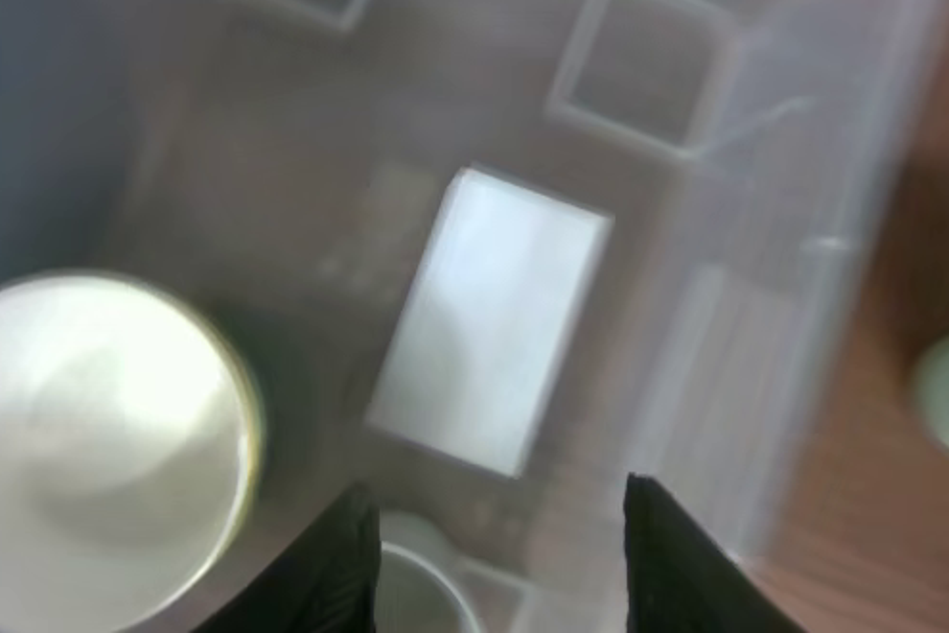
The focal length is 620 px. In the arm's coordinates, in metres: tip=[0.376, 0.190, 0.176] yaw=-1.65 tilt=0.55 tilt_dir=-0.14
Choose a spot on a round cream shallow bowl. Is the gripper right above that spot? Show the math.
Round cream shallow bowl: at (73, 438)
Spot straight below the gripper: (474, 414)
Gap right in the image ≈ -0.161 m
Gap up in the image ≈ -0.008 m
Image right, in the arm's axes = (cos(yaw), sin(yaw)) = (cos(-1.65), sin(-1.65)) = (-0.079, -0.997)
Image up, in the arm's axes = (-sin(yaw), cos(yaw)) = (0.997, -0.079)
Move = gap right × image right + gap up × image up = -0.161 × (-0.079, -0.997) + (-0.008) × (0.997, -0.079) = (0.005, 0.161) m
New position = tip + move = (0.376, 0.190) + (0.005, 0.161) = (0.381, 0.351) m
Length of the move = √(0.005² + 0.161²) = 0.161 m
Lined up (within 0.02 m)? 0.161 ≥ 0.02, so no
